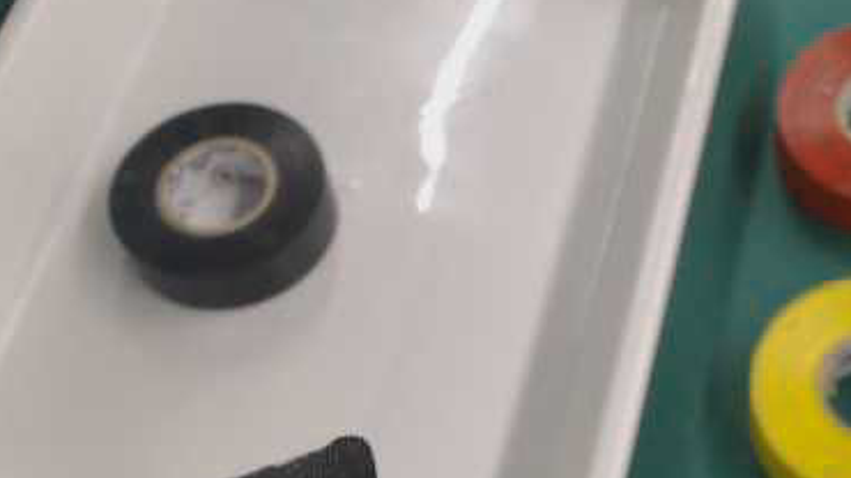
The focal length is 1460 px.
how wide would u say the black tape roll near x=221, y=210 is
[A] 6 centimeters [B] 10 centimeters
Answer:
A
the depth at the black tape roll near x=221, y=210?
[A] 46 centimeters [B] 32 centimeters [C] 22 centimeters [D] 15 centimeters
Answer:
A
